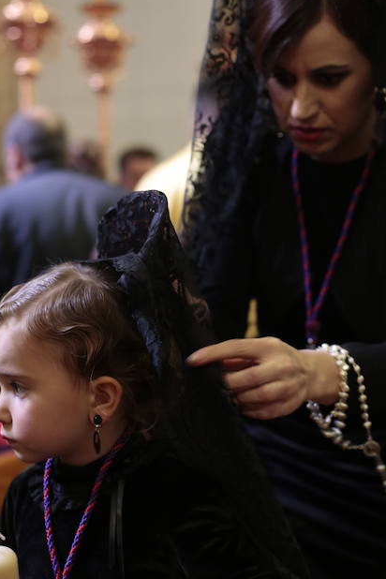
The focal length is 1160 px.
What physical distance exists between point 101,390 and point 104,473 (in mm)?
123

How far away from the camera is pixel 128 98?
317 inches

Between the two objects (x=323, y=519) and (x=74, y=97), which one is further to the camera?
(x=74, y=97)

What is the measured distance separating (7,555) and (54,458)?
0.30 metres

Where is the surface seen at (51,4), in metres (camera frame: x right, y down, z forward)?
(-0.97, -1.94, 7.96)

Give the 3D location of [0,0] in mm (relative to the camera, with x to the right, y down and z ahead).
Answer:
(-1130, -1695, 6859)

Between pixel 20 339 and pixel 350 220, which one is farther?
pixel 350 220

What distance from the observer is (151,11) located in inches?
313

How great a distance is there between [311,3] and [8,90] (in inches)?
201

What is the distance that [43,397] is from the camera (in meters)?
1.59

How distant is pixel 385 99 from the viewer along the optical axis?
2.15 metres

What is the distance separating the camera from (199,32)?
25.9 feet

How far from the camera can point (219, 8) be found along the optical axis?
7.21ft

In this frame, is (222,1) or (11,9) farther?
(11,9)

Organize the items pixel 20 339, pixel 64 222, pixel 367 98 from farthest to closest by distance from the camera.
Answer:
pixel 64 222, pixel 367 98, pixel 20 339

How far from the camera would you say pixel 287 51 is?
2054mm

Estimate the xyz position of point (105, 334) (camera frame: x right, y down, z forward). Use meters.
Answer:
(-0.12, 0.06, 1.63)

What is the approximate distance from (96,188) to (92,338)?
2992 mm

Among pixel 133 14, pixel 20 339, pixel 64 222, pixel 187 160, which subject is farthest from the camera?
pixel 133 14

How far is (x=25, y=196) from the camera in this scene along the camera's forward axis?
449 cm

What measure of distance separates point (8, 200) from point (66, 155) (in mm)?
548

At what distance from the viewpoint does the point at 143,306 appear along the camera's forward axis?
5.23ft

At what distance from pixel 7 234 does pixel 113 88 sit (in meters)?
3.75
